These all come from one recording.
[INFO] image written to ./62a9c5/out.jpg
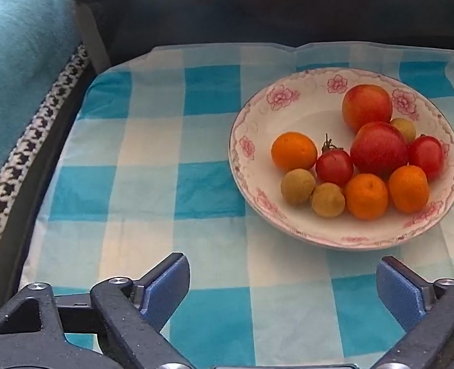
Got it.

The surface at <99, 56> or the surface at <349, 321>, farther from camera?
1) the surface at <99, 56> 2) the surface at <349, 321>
1)

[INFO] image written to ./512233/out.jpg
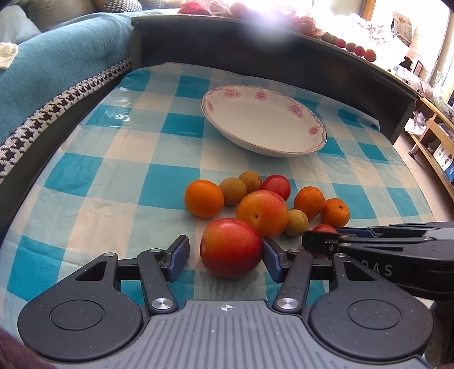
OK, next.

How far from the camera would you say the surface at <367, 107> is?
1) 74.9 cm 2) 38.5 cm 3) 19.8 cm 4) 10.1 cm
2)

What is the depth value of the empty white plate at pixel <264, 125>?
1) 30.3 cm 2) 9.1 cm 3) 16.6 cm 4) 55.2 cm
1)

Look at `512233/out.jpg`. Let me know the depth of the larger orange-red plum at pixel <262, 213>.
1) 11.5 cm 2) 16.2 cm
2)

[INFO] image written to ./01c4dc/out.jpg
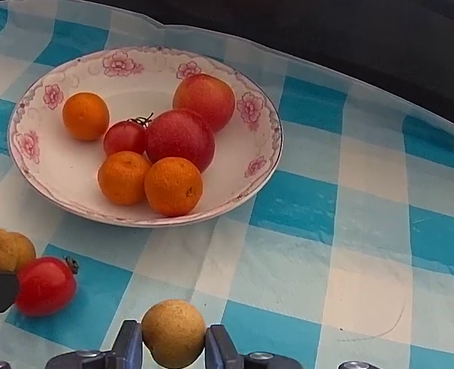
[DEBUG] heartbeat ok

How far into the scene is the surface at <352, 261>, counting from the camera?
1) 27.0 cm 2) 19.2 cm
1)

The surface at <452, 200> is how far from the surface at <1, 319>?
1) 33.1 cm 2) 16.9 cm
1)

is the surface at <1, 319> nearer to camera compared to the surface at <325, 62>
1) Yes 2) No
1)

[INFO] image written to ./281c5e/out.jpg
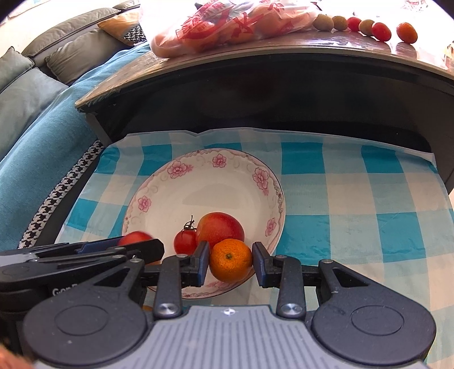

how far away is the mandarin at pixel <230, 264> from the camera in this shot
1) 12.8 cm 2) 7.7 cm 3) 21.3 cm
1)

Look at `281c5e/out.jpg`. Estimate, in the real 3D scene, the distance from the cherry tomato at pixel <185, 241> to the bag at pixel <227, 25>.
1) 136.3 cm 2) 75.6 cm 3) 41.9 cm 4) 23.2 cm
4)

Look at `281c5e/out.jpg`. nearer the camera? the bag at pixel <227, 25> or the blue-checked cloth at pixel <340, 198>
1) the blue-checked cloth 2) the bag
2)

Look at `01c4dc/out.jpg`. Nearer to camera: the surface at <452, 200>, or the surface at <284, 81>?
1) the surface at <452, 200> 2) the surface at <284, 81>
1)

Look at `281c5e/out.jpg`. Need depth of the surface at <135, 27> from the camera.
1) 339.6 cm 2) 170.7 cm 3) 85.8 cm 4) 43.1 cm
3)

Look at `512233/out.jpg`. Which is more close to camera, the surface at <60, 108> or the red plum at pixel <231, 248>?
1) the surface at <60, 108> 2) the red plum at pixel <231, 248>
2)

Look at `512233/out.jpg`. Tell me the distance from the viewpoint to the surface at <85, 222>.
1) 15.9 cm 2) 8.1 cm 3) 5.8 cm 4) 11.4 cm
1)

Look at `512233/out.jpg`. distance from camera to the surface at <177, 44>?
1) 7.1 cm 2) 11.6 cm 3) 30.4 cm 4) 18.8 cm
3)

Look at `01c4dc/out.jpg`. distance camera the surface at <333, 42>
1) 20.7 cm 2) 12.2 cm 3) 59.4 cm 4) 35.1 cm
4)

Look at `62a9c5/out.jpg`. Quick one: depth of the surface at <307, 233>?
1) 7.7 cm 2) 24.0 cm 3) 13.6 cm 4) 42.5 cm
2)

